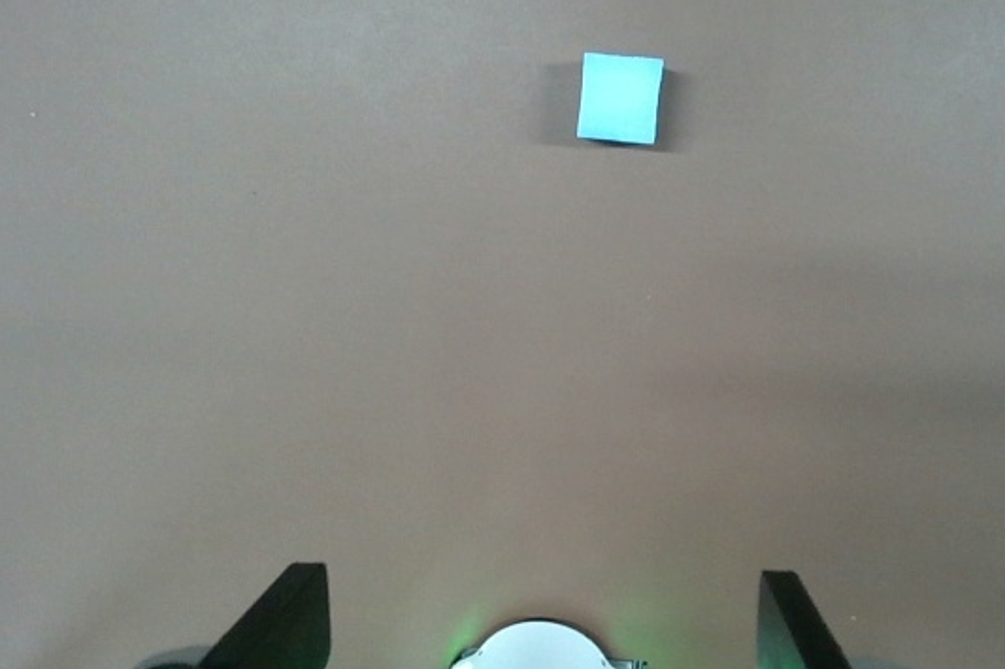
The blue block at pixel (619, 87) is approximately 56 mm in width.
